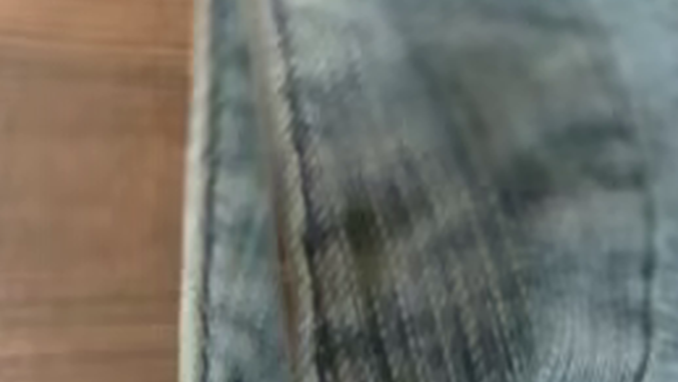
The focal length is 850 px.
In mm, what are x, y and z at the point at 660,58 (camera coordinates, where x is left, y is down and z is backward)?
(-88, -36, -231)

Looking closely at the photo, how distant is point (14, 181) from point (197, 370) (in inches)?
2.43

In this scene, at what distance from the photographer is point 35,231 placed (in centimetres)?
19.3

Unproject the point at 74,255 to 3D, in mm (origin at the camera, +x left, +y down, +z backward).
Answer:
(61, 15, -197)

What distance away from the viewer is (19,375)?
19.9 cm

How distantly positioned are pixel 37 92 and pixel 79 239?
3.4 cm

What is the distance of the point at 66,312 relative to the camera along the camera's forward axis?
0.655ft

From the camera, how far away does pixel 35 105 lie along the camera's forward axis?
0.615ft

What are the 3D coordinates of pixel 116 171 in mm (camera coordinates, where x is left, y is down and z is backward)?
(51, -4, -196)

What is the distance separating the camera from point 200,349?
0.21 meters

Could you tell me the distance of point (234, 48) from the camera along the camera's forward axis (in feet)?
0.64

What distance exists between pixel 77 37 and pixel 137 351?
7.5cm

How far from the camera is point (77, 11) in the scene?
0.19m

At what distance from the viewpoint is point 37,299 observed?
0.20m

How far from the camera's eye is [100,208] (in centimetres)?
19.7
